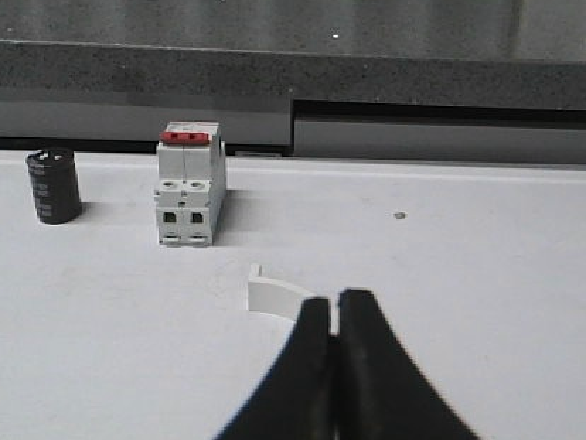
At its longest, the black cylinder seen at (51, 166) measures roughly 2.0 in.
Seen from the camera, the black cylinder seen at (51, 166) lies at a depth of 18.5 in.
